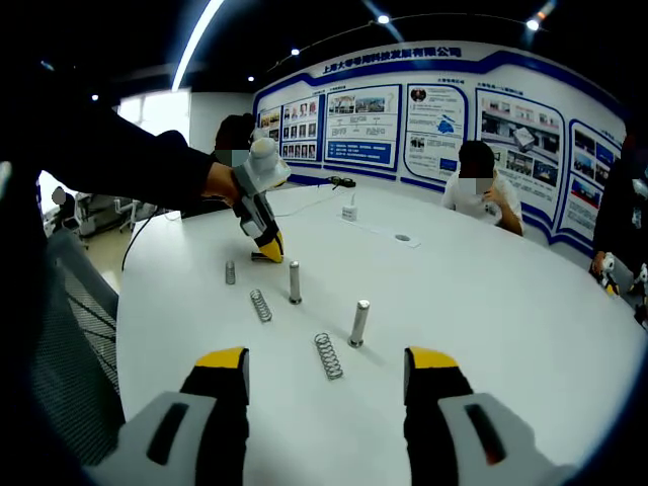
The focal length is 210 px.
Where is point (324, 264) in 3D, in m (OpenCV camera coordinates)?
(-0.005, 0.025, 0.370)

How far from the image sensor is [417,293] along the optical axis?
30.4cm

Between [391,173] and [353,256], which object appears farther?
[391,173]

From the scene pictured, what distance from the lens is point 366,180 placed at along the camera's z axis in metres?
2.522

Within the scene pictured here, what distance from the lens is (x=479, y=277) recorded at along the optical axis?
0.345m

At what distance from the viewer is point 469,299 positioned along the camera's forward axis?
0.937 ft

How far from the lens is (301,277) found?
328mm

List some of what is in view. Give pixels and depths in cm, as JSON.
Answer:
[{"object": "pins", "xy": [295, 282], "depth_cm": 25.9}, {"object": "spring", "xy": [326, 354], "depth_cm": 19.0}]

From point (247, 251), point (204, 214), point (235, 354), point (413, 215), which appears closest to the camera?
point (235, 354)

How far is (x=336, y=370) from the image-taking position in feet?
0.566

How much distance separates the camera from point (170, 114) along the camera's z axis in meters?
2.662

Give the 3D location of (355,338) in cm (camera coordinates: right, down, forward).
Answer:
(3.0, 9.2, 20.8)

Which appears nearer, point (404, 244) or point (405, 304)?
point (405, 304)

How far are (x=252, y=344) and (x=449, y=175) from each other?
2188mm

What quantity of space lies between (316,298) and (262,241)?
0.124 meters

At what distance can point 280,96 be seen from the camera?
3142 millimetres

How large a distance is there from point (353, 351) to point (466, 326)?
0.536 feet

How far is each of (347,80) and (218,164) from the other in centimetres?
285.0
